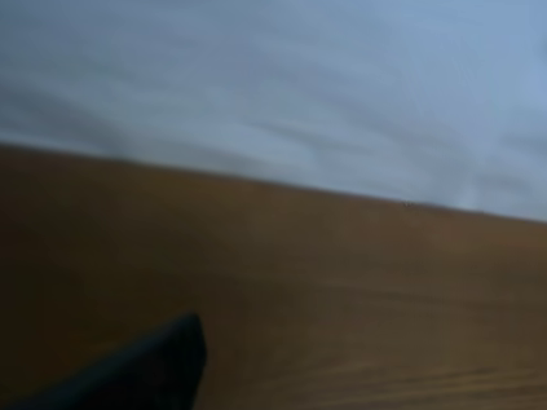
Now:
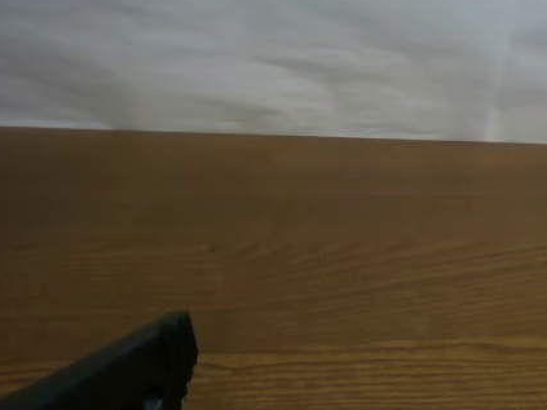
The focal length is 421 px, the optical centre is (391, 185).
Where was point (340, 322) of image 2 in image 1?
out of view
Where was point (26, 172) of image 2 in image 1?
[25, 221]
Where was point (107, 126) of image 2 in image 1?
[100, 153]
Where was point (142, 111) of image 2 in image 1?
[132, 147]
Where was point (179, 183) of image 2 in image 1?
[157, 250]
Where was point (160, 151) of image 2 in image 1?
[146, 198]
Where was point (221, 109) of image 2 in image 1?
[206, 154]
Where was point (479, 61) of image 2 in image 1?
[461, 150]
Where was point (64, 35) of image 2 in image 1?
[52, 83]
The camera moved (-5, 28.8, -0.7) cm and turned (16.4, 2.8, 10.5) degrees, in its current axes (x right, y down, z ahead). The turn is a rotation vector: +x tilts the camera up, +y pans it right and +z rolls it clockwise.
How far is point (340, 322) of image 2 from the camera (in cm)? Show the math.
Same point in image 1: out of view, so can't triangulate
Depth: about 32.5 cm
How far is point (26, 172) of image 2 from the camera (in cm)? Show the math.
Same point in image 1: (25, 221)
Lens distortion: small
With the camera's turn undone = (25, 221) rotated by (-16.4, -2.8, -10.5) degrees = (-25, 435)
Parallax in y = 435 - 172 = 263 px
Pixels from centre = 435 - 185 = 250 px
Depth = (focal length * move down - pixels from centre * move ahead) / parallax = (421 * 28.8 - 250 * (-0.7)) / 263 = (12124.8 - (-175)) / 263 = 12299.8 / 263 = 46.8 cm
